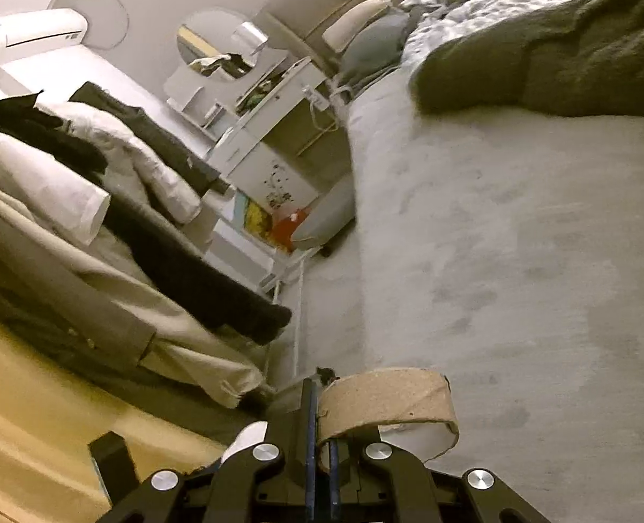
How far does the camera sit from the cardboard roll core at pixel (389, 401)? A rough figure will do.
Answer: about 8cm
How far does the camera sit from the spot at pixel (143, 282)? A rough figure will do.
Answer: about 64cm
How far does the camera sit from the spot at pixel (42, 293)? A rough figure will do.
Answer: about 43cm
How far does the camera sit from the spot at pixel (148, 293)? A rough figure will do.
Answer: about 60cm
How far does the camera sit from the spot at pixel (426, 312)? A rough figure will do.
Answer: about 25cm
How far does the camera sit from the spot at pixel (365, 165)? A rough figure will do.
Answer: about 58cm
